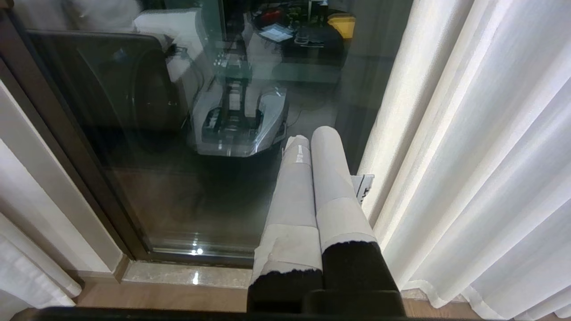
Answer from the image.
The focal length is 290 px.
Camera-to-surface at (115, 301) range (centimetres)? 98.6 centimetres
